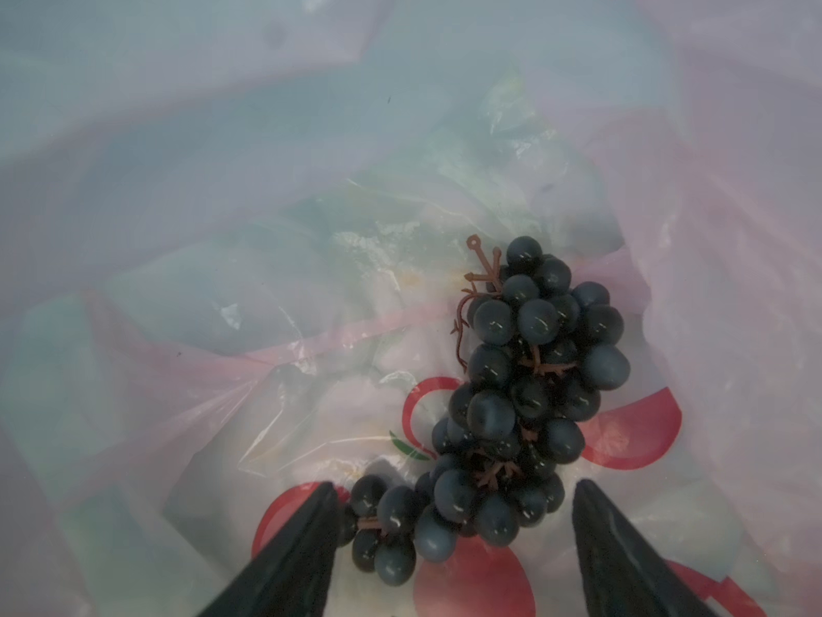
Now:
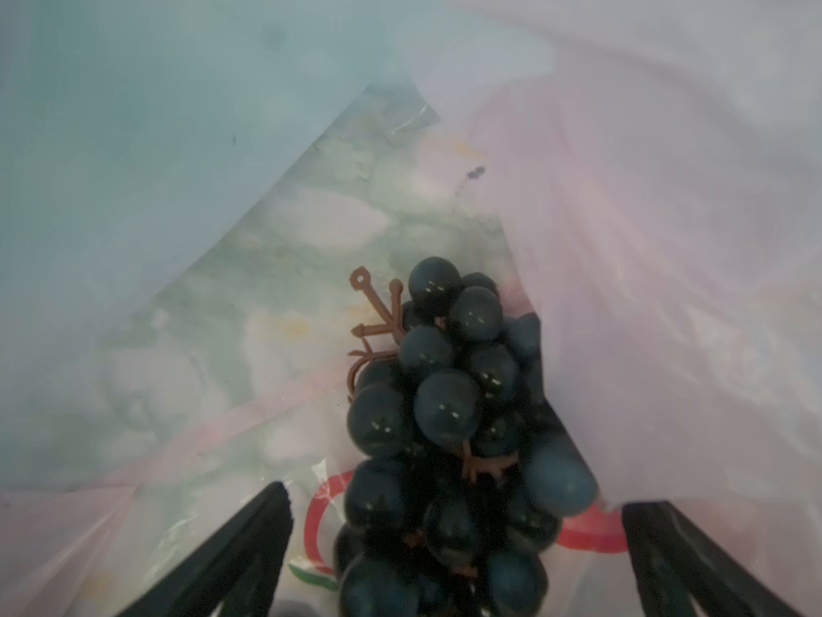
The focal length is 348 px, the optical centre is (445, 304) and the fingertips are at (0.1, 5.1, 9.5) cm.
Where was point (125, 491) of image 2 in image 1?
[265, 367]
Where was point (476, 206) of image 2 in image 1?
[548, 210]
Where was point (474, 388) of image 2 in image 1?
[556, 314]
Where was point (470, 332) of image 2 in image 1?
[550, 284]
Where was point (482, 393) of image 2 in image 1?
[559, 320]
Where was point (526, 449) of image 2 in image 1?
[583, 355]
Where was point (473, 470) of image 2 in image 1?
[542, 370]
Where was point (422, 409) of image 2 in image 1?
[523, 319]
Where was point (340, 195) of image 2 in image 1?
[450, 189]
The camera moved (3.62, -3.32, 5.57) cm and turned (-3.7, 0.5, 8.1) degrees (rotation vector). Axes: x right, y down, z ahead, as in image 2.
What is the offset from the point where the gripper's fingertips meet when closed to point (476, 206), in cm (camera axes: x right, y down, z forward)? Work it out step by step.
In image 1: (548, 210)
Lens distortion: small
With the camera's turn undone = (548, 210) rotated by (3.7, -0.5, -8.1) degrees = (531, 172)
Disparity in x = 531 - 476 = 55 px
Pixels from centre = 531 - 445 = 86 px
Depth = (focal length · move right - pixels from centre · move ahead) / disparity = (348 · 3.62 - 86 · 5.57) / 55 = (1259.76 - 479.02) / 55 = 780.74 / 55 = 14.2 cm
Right of the camera ≈ 1.2 cm
Down from the camera ≈ -3.7 cm
Offset = (right, down, depth) - fingertips = (1.2, -3.7, 14.2) - (0.1, 5.1, 9.5) = (1.1, -8.8, 4.7) cm
Would closing now pinch that exact spot? no
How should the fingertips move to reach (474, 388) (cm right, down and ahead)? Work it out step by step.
In image 1: (556, 314)
Lens distortion: small
With the camera's turn undone = (556, 314) rotated by (3.7, -0.5, -8.1) degrees = (552, 276)
Disparity in y = 276 - 388 = -112 px
Pixels from centre = 276 - 304 = -28 px
Depth = (focal length · move down - pixels from centre · move ahead) / disparity = (348 · (-3.32) - (-28) · 5.57) / (-112) = (-1155.36 - (-155.96)) / (-112) = -999.4 / (-112) = 8.9 cm
Right of the camera ≈ 0.7 cm
Down from the camera ≈ 2.0 cm
Offset = (right, down, depth) - fingertips = (0.7, 2.0, 8.9) - (0.1, 5.1, 9.5) = (0.6, -3.1, -0.6) cm
Would closing now pinch that exact spot? no
